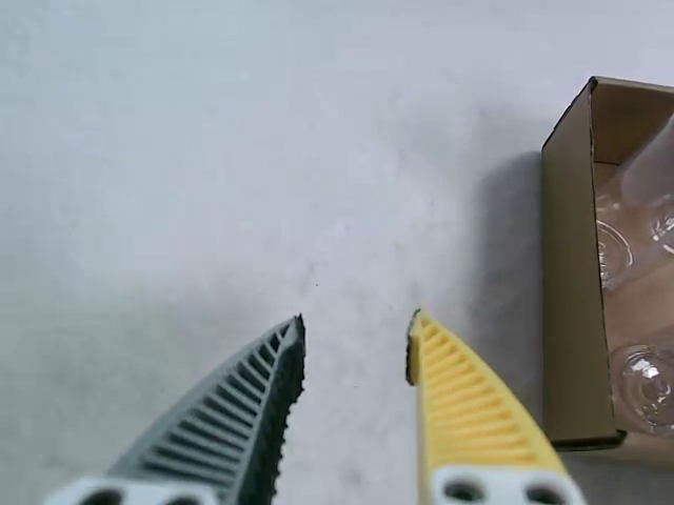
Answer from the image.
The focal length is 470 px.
Weighing point <609, 65> against the box seen at <569, 274> for camera distance, the nearer is the box seen at <569, 274>.
Along the camera's viewing axis, point <164, 217> is 23.1 centimeters out.
The range from the camera to point <313, 179> is 24.6 centimeters.
